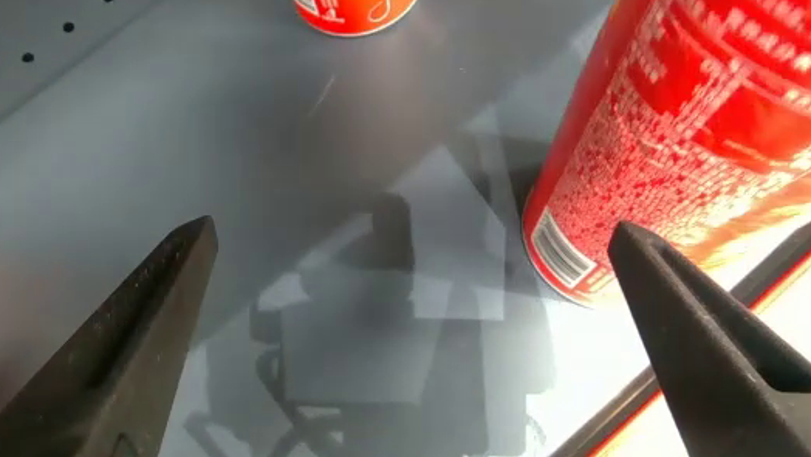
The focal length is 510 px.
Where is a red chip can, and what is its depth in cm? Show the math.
Position in the image: (350, 8)
Edge pixels: (297, 8), (409, 8)
Size in pixels = 409 − 297 = 112 px
Physical size ≈ 5.3 cm
Distance = focal length × physical size ÷ size in pixels = 510 × 5.3 ÷ 112 = 24.1 cm
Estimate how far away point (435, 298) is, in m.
0.210
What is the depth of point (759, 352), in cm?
8.6
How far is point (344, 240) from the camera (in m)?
0.222
